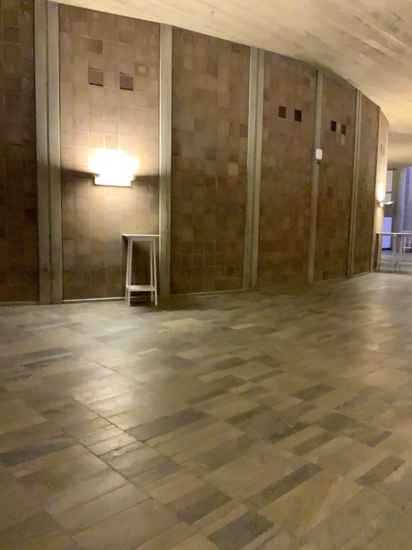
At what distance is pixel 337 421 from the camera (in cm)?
325

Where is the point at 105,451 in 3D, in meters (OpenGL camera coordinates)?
(-0.61, -1.10, -2.77)

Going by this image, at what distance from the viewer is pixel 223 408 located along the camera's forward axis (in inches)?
136

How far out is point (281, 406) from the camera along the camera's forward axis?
3504mm

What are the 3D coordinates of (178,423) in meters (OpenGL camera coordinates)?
(-0.19, -1.07, -3.18)

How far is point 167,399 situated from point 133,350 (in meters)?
1.35

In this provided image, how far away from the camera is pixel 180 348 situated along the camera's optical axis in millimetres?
4973

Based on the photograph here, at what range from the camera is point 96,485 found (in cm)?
242

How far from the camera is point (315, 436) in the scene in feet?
9.90

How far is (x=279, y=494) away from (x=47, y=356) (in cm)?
297

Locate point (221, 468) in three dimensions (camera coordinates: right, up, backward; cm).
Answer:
(9, -113, -260)

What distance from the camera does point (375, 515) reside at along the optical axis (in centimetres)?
221

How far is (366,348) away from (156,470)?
3.17 metres

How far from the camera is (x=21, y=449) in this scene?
2785 mm

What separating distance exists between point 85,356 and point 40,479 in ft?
7.14

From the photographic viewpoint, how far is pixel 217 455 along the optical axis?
8.98 ft
